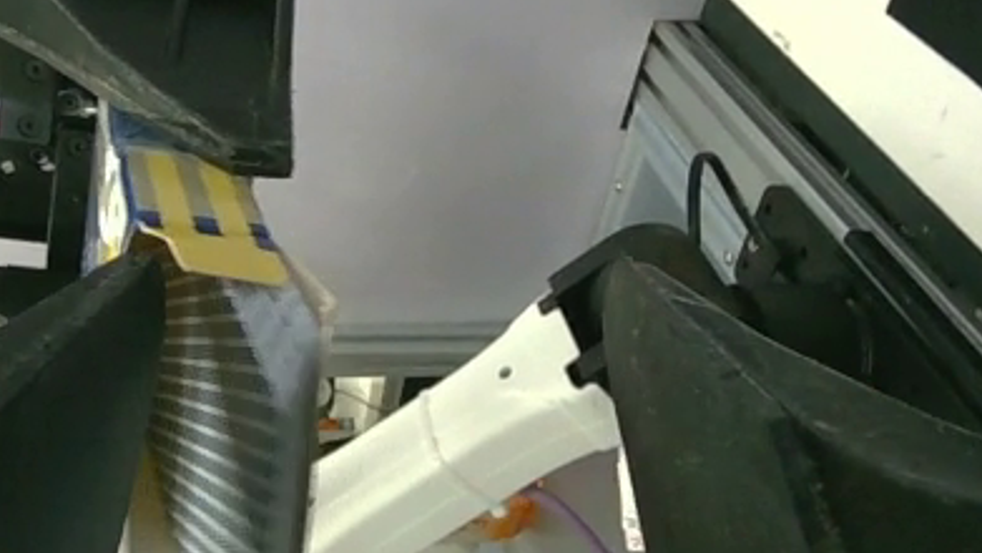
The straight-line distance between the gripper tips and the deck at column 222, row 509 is 4.0 centimetres.
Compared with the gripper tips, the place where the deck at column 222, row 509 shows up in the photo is lower.
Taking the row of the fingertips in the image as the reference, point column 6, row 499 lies below it.
